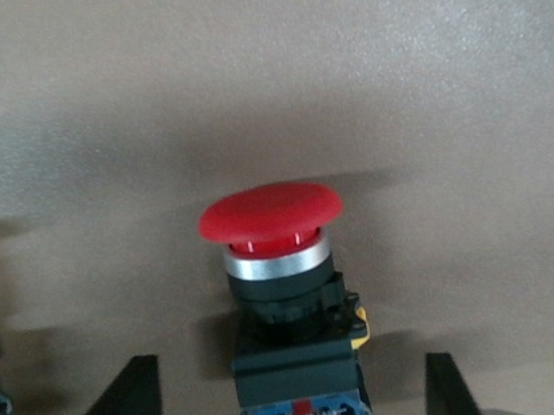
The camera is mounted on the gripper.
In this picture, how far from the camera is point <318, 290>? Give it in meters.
I'd say 0.147 meters.
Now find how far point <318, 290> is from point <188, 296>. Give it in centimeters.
Just about 4.9 centimeters.
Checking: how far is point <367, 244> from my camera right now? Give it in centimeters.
Point <367, 244> sits about 16.4 centimeters away.
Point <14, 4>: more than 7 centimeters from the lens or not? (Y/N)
Y
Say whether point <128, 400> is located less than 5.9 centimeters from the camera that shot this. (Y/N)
N
